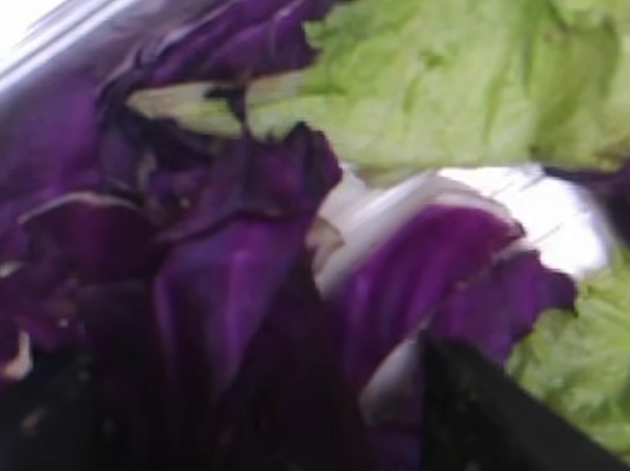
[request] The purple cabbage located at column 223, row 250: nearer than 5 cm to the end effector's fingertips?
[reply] Yes
